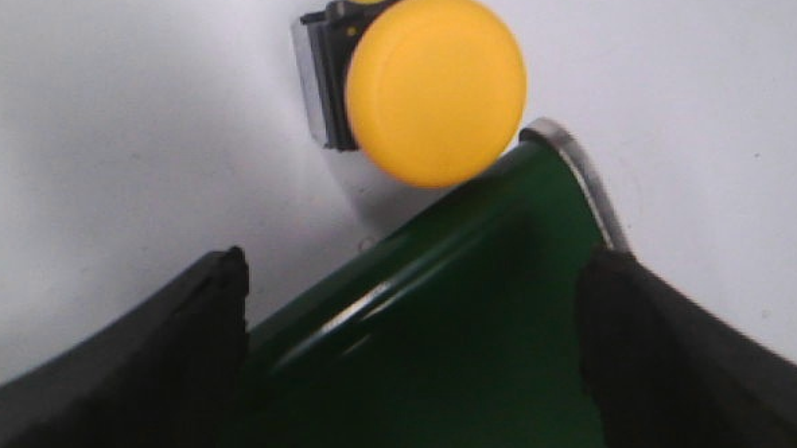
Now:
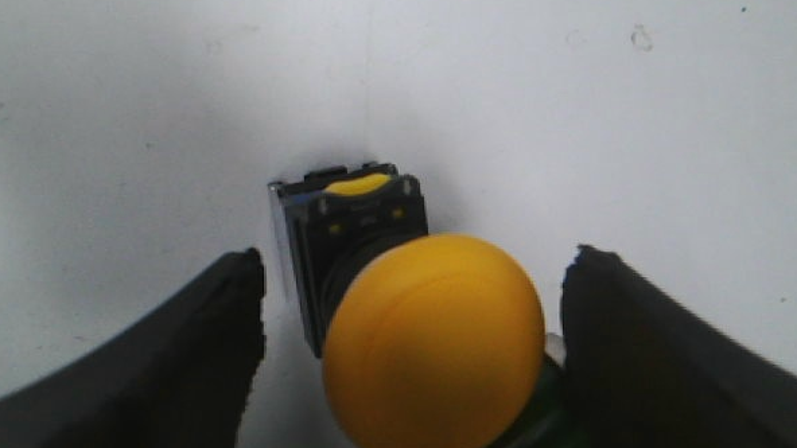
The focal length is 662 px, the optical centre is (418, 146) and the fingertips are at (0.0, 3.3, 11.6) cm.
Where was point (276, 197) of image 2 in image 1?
[300, 28]
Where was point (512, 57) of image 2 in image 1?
out of view
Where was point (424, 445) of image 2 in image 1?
[433, 157]
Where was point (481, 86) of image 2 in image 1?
out of view
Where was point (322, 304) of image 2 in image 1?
[342, 90]
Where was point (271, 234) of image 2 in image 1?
[295, 72]
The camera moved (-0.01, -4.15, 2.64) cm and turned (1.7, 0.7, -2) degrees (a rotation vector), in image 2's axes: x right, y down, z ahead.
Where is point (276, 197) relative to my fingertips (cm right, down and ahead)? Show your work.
Match in image 1: (300, 28)
Lens distortion: small
With the camera's turn undone = (300, 28) rotated by (-1.7, -0.7, 2) degrees = (296, 44)
Shift in y = 44 − 197 = -153 px
Pixels from centre = 44 − 146 = -102 px
Depth = (focal length × move down − pixels from centre × move ahead) / shift = (662 × (-4.15) − (-102) × 2.64) / (-153) = (-2747.3 − (-269.28)) / (-153) = -2478.02 / (-153) = 16.2 cm
Right of the camera = (x − centre x) × depth / focal length = (276 − 418) × 16.2 / 662 = -3.5 cm
Down from the camera = (y − centre y) × depth / focal length = (197 − 146) × 16.2 / 662 = 1.2 cm
Offset = (right, down, depth) − fingertips = (-3.5, 1.2, 16.2) − (0.0, 3.3, 11.6) = (-3.5, -2.1, 4.6) cm
Would the fingertips close on that exact spot? no
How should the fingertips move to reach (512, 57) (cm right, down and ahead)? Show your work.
Match in image 1: out of view, so can't triangulate
Depth by eye ≈ 19.1 cm
Right of the camera = (x − centre x) × depth / focal length = (512 − 418) × 19.1 / 662 = 2.7 cm
Down from the camera = (y − centre y) × depth / focal length = (57 − 146) × 19.1 / 662 = -2.6 cm
Offset = (right, down, depth) − fingertips = (2.7, -2.6, 19.1) − (0.0, 3.3, 11.6) = (2.7, -5.9, 7.5) cm
Would the fingertips close on that exact spot? no
